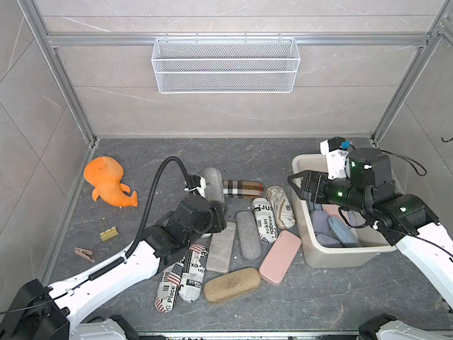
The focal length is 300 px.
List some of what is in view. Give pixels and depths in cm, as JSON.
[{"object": "pink flat case", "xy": [282, 251], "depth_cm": 90.2}, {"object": "tan fabric case front", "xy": [215, 288], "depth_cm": 82.5}, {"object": "grey fabric case", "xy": [250, 243], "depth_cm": 90.4}, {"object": "newspaper print case", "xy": [268, 230], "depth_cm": 93.3}, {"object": "map print glasses case", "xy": [284, 214], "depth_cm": 97.0}]
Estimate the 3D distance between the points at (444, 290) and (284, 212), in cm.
53.9
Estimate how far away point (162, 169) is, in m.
0.611
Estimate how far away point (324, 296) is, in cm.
84.4
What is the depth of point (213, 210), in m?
0.718
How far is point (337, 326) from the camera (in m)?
0.794
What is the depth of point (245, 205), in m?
1.028
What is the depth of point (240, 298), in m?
0.837
